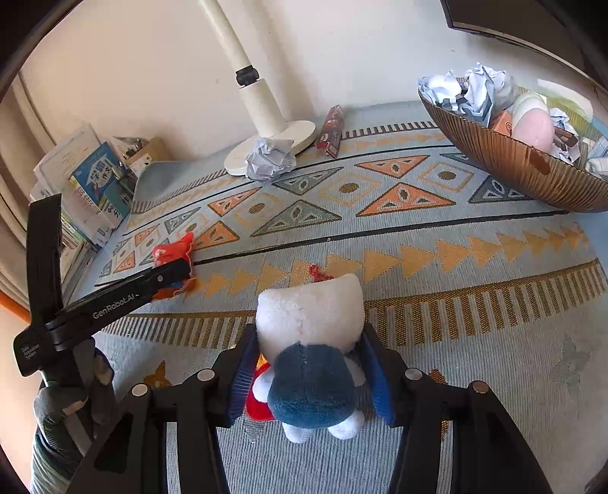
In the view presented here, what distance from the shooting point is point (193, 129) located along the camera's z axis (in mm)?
393

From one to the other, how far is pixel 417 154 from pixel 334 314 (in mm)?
213

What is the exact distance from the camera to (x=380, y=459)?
8.3 centimetres

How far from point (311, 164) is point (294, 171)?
2.3cm

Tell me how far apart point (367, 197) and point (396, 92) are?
290mm

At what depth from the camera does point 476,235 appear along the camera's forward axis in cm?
13.7

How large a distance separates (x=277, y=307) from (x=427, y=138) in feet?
0.89

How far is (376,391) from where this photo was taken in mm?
79

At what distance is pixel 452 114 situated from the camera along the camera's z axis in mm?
117

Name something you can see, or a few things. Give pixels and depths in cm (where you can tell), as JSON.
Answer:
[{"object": "brown bowl", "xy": [505, 163]}, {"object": "plush toy", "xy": [310, 350], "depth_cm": 9.5}]

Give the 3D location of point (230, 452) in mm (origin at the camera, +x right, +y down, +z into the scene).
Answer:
(-46, 110, 105)

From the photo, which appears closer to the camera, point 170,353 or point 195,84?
point 170,353

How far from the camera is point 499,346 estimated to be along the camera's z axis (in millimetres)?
92

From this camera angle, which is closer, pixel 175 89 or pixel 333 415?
pixel 333 415

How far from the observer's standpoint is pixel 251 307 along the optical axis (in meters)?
0.17

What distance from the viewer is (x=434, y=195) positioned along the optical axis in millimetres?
173

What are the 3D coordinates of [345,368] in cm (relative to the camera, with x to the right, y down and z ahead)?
(1.6, 4.0, 8.9)

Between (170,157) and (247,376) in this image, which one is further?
(170,157)
